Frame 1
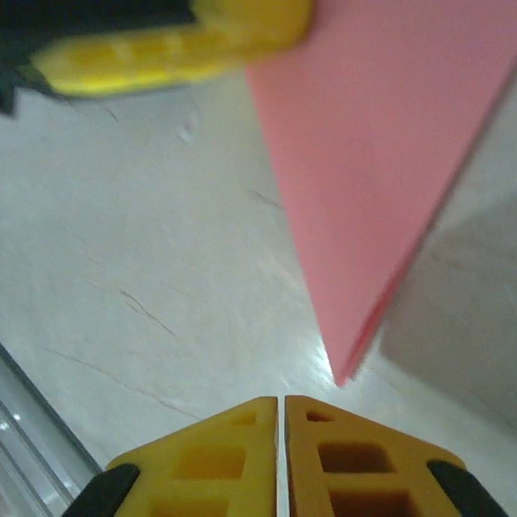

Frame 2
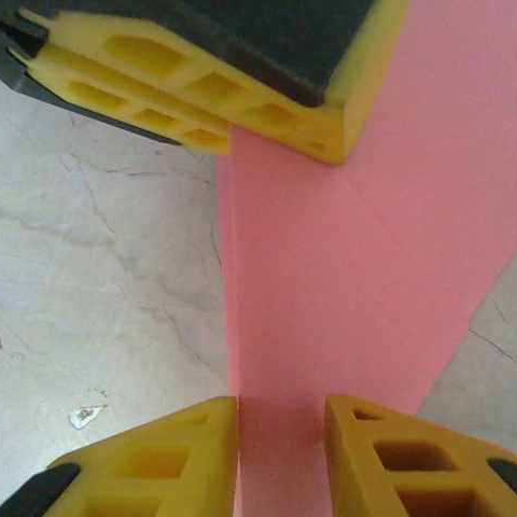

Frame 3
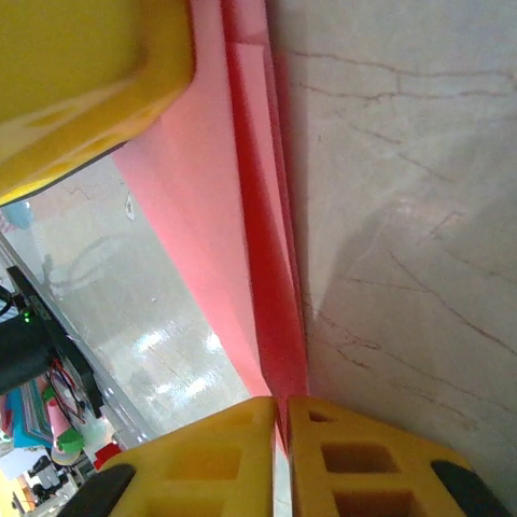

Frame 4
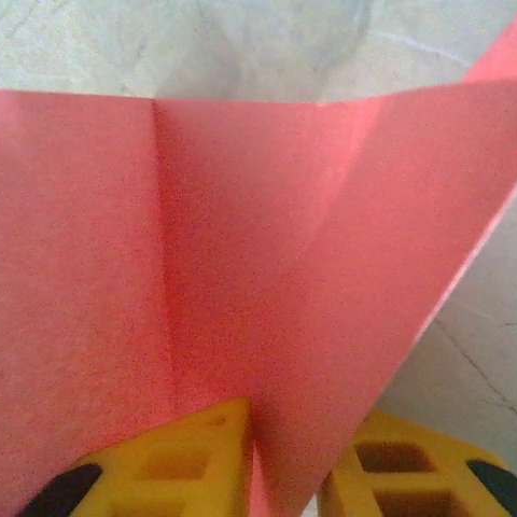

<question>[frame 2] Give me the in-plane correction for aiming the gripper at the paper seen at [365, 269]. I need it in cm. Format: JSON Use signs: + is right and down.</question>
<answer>{"right_cm": 2.2, "down_cm": -2.1}</answer>
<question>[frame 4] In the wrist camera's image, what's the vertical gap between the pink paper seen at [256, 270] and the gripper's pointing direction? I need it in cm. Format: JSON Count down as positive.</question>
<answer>{"down_cm": -3.2}</answer>
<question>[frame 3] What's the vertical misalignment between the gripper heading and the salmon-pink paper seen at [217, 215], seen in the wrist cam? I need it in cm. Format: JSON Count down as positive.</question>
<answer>{"down_cm": -4.3}</answer>
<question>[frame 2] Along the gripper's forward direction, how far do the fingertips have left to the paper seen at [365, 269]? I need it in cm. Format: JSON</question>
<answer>{"result_cm": 3.1}</answer>
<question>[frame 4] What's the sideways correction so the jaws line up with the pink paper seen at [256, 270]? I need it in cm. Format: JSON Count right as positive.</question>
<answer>{"right_cm": -0.5}</answer>
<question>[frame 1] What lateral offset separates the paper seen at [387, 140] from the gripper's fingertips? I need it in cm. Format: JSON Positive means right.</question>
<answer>{"right_cm": 2.5}</answer>
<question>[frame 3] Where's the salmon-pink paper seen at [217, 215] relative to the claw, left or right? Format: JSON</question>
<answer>{"result": "left"}</answer>
